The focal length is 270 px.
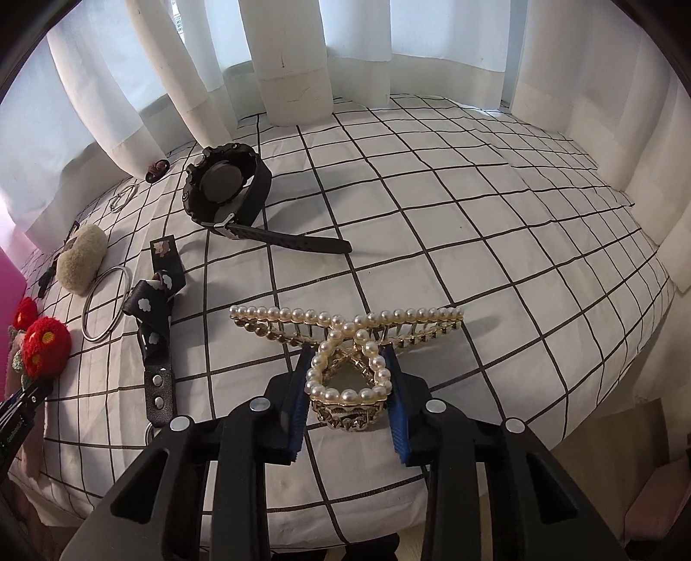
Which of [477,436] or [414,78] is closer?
[477,436]

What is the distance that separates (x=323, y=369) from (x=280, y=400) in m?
0.022

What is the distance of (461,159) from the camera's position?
0.693ft

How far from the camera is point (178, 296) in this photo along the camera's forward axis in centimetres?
15.4

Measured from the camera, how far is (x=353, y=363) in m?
0.115

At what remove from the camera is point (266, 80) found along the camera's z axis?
8.12 inches

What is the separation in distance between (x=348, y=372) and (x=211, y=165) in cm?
16.3

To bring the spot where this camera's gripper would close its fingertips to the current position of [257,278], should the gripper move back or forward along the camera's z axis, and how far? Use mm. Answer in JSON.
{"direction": "forward", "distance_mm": 27}

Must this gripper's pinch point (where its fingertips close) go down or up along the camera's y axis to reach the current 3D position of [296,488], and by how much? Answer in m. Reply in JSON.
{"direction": "down", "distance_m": 0.053}

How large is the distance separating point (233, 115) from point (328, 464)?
368mm

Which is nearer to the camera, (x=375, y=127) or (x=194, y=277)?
(x=194, y=277)

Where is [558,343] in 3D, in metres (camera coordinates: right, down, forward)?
(0.128, 0.030, 0.121)

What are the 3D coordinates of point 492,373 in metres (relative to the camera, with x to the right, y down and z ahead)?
(0.076, 0.041, 0.119)

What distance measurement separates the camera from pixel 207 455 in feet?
0.204

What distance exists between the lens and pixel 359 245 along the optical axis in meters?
0.164

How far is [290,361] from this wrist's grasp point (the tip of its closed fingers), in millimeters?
30

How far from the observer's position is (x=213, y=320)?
0.144 m

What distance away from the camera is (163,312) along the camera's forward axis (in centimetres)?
13.0

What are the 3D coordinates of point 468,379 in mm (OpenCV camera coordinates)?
(62, 43, 119)

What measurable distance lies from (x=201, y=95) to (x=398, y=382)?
0.292 meters

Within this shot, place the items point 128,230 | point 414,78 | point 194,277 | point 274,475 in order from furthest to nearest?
1. point 414,78
2. point 128,230
3. point 194,277
4. point 274,475

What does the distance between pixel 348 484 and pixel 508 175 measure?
10.60 inches

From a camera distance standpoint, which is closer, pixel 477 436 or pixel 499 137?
pixel 477 436

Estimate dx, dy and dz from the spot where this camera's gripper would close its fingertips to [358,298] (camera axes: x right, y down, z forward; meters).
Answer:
(0.005, -0.034, 0.017)

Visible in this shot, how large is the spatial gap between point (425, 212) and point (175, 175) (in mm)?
268

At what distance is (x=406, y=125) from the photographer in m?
0.250

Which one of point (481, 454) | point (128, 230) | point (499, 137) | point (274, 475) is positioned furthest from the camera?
point (499, 137)
